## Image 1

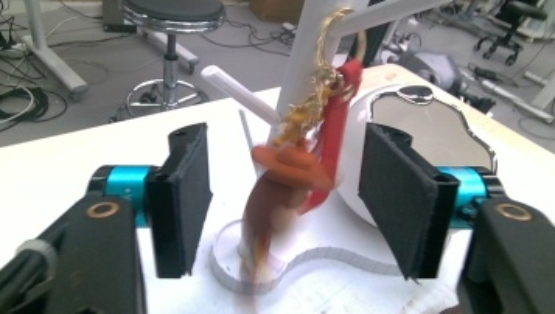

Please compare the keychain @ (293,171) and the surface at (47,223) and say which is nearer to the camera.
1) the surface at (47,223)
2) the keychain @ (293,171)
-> 2
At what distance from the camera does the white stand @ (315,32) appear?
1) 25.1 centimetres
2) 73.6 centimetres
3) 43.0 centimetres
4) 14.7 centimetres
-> 4
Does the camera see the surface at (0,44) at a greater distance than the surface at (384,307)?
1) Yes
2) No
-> 1
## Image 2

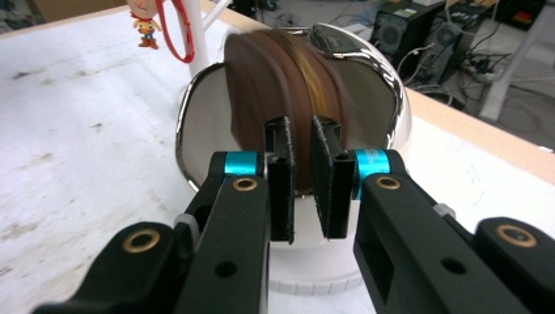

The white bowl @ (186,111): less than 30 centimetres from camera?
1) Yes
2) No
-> 1
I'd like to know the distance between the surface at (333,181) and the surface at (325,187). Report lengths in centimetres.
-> 0.6 centimetres
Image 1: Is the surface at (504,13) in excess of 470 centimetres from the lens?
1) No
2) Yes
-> 1
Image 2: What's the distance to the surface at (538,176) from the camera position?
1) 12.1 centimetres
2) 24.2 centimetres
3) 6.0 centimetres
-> 2
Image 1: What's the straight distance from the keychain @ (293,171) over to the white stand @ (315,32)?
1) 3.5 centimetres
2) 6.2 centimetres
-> 2
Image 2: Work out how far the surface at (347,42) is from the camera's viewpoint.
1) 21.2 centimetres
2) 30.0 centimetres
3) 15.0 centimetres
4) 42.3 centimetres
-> 3
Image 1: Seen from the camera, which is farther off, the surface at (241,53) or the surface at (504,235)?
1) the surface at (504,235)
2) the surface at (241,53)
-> 2
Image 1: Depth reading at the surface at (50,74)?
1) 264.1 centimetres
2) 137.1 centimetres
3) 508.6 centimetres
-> 2
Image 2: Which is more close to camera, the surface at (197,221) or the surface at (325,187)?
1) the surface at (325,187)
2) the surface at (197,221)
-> 2
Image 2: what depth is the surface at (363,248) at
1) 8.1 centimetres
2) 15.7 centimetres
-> 1
